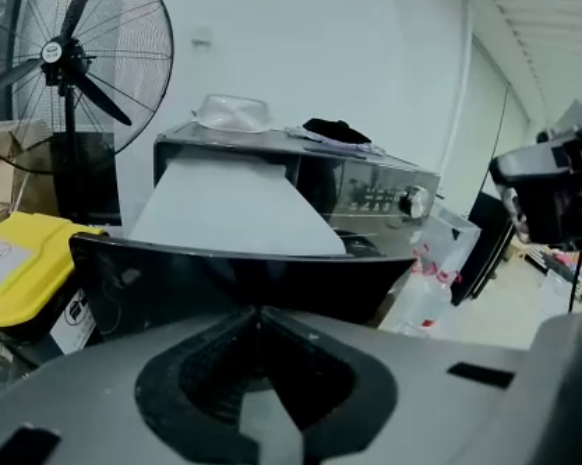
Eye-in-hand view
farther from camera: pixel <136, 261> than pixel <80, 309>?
no
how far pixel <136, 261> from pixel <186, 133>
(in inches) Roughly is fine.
11 inches
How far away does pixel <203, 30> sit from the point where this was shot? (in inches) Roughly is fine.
24 inches
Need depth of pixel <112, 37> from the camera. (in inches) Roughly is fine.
14 inches
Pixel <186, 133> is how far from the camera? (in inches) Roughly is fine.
12 inches
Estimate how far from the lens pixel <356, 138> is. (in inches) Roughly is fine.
22 inches
